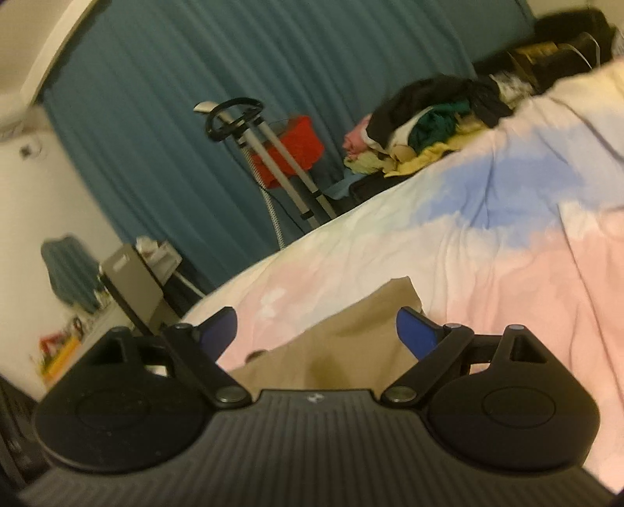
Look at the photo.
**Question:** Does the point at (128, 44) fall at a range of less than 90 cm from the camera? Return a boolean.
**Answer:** False

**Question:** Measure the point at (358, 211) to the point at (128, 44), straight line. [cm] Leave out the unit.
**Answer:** 179.1

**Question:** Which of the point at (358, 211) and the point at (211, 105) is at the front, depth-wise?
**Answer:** point at (358, 211)

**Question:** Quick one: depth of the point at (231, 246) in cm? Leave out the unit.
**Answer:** 173.8

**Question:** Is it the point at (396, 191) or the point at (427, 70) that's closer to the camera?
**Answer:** point at (396, 191)

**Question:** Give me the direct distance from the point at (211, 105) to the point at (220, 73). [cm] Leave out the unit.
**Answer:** 46.0

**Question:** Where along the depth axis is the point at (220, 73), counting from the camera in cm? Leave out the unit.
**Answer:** 128.5

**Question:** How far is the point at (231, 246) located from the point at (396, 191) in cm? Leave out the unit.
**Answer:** 139.4

